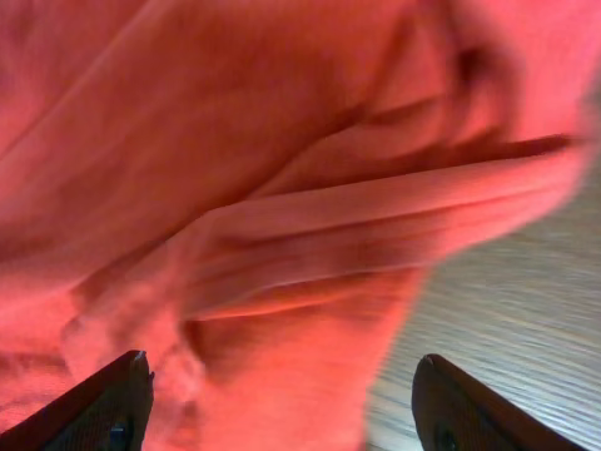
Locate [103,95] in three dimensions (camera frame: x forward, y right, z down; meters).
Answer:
(0.169, -0.085, -0.056)

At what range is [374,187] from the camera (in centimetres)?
15.3

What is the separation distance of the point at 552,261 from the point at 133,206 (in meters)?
0.165

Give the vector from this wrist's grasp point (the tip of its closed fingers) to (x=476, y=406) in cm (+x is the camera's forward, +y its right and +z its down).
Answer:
(-2.6, 3.4, -0.4)

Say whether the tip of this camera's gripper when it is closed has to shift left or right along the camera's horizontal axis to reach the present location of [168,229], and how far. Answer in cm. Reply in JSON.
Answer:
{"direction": "left", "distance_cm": 5.2}

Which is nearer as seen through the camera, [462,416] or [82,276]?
[462,416]

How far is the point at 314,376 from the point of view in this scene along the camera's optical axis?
16.2cm

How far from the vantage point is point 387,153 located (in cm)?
15.3

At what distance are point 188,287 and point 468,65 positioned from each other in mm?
135

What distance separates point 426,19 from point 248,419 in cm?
17.0

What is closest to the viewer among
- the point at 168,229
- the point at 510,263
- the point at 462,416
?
the point at 462,416

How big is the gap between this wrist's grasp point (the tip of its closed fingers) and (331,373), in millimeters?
72

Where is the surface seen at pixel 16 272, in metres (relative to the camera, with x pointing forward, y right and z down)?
(0.180, -0.131, 0.022)

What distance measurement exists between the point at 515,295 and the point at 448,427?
8.6cm

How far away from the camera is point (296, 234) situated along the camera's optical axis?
6.27 inches

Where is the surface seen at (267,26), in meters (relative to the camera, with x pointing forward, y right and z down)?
(0.157, -0.013, -0.077)

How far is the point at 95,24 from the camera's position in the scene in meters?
0.170

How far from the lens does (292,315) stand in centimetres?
16.3

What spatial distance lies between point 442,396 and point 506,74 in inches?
4.50

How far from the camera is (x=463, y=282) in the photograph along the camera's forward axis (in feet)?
0.496

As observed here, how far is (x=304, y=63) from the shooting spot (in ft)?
0.514

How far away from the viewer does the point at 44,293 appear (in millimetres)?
180

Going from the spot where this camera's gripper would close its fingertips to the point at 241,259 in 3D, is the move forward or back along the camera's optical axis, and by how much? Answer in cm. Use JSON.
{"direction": "forward", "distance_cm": 6.7}

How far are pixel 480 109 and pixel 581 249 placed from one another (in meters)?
0.060

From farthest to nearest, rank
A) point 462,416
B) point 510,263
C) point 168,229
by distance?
1. point 168,229
2. point 510,263
3. point 462,416

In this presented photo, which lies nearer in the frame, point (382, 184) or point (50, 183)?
point (382, 184)
